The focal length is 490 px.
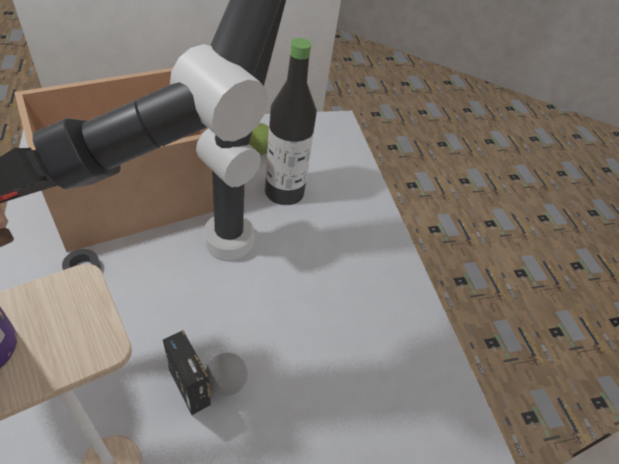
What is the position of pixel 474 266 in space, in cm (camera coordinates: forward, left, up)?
(199.5, -67.0, -14.0)

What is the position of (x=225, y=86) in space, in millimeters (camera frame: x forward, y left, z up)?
(419, 72, 124)

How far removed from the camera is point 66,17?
3.491 feet

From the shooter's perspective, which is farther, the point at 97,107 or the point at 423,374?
the point at 97,107

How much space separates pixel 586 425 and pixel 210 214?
1458 mm

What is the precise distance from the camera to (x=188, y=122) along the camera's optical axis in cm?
44.6

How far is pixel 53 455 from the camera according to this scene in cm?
59.6

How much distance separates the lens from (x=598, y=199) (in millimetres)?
2366

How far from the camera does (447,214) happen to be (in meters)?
2.173

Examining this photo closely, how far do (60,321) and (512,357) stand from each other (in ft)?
5.528

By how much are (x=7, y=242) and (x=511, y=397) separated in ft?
5.257

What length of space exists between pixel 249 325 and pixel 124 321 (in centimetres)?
18.2

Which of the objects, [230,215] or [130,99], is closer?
[230,215]

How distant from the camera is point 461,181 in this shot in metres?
2.332

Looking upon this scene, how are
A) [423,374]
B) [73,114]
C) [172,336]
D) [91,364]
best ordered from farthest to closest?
[73,114]
[423,374]
[172,336]
[91,364]

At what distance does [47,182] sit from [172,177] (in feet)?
0.921

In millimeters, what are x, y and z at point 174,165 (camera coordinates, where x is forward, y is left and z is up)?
(765, 210, 103)

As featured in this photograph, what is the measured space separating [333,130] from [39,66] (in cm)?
69.5

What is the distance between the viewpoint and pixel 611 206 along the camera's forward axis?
2340 millimetres

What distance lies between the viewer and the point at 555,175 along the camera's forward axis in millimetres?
2445

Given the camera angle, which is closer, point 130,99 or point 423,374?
point 423,374

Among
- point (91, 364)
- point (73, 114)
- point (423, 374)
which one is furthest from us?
point (73, 114)

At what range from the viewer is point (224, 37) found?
45.5 centimetres
